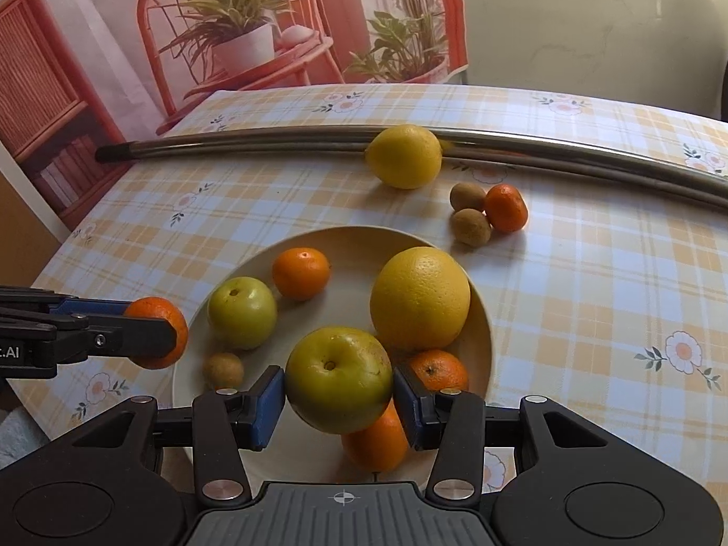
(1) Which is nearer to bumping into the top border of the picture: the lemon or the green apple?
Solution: the lemon
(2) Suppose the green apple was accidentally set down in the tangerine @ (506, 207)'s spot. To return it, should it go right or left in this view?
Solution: left
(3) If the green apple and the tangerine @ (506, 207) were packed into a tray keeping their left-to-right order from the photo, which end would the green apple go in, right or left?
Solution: left
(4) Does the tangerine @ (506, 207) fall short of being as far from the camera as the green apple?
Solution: no
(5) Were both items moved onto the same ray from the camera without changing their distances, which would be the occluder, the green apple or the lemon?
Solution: the green apple
